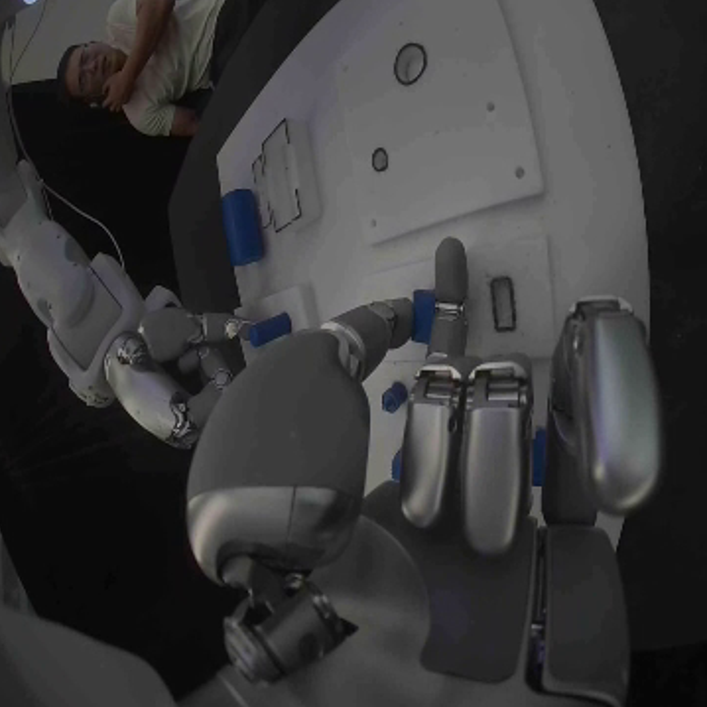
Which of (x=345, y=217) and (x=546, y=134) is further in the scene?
(x=345, y=217)

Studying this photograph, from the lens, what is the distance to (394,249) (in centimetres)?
15.8

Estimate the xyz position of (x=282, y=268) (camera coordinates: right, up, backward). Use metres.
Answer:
(-0.066, 0.061, -0.240)

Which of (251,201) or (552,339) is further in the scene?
(251,201)

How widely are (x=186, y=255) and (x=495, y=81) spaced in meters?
0.528

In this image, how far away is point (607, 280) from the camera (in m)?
0.085

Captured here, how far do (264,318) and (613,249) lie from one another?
0.878 feet

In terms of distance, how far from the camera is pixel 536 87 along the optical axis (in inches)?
3.21

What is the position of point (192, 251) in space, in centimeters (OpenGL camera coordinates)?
(-28.8, 13.7, -42.2)

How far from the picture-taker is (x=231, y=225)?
0.757 feet

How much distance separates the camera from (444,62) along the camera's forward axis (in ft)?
0.330

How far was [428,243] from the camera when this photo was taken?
5.61 inches

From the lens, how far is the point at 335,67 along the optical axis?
5.67 inches

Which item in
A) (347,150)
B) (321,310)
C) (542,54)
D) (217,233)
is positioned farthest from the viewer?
(217,233)

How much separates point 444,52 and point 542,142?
0.064 m

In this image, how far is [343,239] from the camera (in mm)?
183

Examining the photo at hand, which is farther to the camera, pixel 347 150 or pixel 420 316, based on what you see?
pixel 347 150

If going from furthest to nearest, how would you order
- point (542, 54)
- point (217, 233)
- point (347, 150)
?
point (217, 233), point (347, 150), point (542, 54)

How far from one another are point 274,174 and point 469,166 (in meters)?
0.154

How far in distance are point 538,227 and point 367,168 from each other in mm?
102

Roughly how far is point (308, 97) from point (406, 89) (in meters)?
0.095

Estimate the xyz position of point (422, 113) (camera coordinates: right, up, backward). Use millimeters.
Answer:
(33, 102, -117)

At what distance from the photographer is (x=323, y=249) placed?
19.9cm
